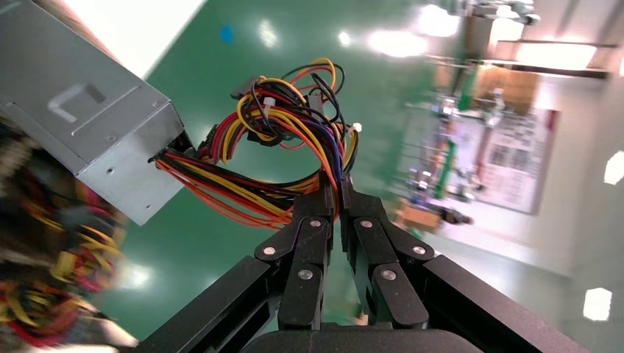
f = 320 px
the spot at pixel x=96, y=17 distance to camera = 484 mm
closer to camera (the spot at pixel x=48, y=242 vs the spot at pixel x=154, y=31) = The spot at pixel x=48, y=242
measured depth of the spot at pixel x=17, y=151 = 242 mm
farther of the spot at pixel x=118, y=43 and the spot at pixel x=67, y=269 = The spot at pixel x=118, y=43
range to the spot at pixel x=89, y=284 = 285 mm
the spot at pixel x=17, y=151 → the spot at pixel x=67, y=269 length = 107 mm
